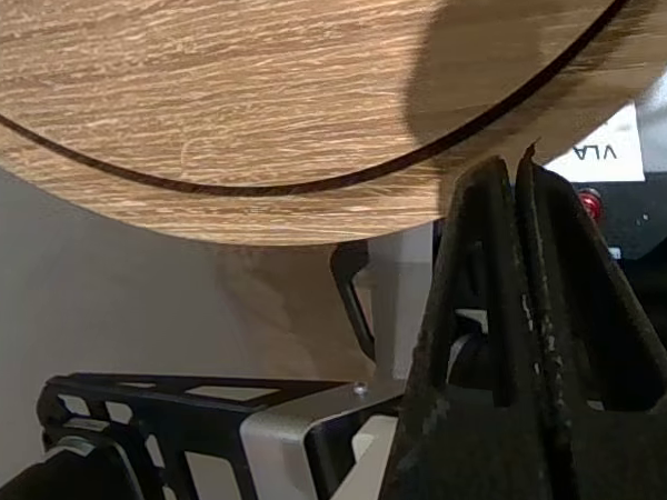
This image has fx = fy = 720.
What depth would a depth sensor at the camera report for the point at (x=145, y=472)? Measured from the camera, the point at (x=145, y=472) is 59.3 cm away.
So how far away from us is the point at (x=255, y=179) in this picture? As far as I can tell, the point at (x=255, y=179) is 24.1 cm from the camera.
camera to the point at (x=630, y=128) distance pls The distance between the lens and the point at (x=630, y=128) is 51.3 cm.
